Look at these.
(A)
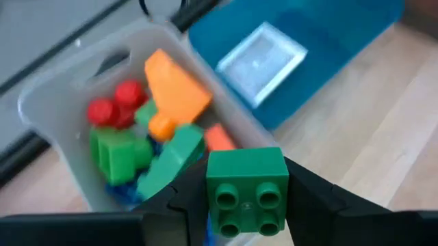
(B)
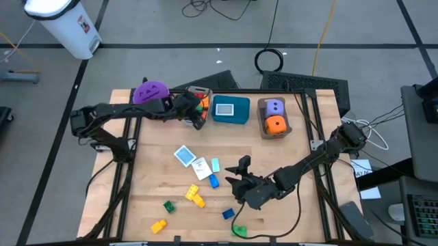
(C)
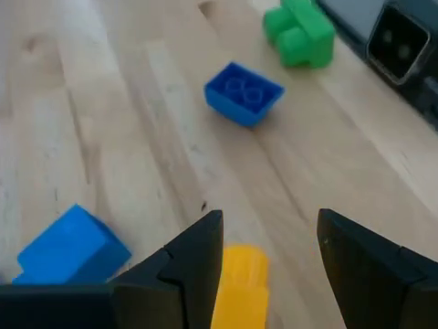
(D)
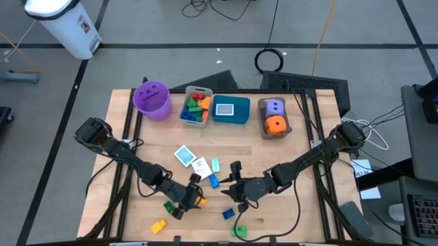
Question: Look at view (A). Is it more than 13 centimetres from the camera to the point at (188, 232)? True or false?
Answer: False

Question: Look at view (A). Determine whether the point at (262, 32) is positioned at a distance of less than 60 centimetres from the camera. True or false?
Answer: True

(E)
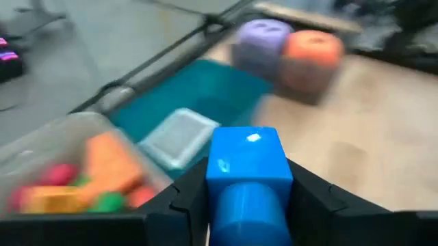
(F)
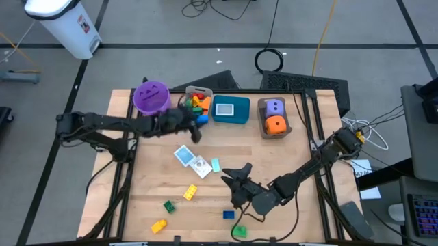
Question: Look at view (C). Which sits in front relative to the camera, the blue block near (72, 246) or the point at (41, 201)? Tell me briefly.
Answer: the blue block near (72, 246)

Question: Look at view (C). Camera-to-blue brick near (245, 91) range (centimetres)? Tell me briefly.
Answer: Looks like 20 centimetres.

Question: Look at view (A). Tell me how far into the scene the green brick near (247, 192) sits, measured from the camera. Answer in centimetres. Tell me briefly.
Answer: Roughly 9 centimetres.

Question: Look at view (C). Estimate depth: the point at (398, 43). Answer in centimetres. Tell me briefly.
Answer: The camera is 19 centimetres from the point at (398, 43).

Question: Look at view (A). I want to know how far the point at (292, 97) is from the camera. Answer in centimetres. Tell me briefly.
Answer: The point at (292, 97) sits about 25 centimetres away.

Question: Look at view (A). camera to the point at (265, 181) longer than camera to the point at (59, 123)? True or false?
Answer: False

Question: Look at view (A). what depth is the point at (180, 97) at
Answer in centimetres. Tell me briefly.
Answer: The depth is 19 centimetres.

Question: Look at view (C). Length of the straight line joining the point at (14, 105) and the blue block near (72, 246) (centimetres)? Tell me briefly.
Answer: About 17 centimetres, straight-line.

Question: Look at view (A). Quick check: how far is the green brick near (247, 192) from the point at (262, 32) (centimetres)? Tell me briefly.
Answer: Approximately 23 centimetres.

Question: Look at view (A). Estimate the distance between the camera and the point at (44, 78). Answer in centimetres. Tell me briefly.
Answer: It's 18 centimetres away.

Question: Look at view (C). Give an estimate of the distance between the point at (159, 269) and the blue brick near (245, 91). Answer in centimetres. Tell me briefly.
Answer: About 16 centimetres.

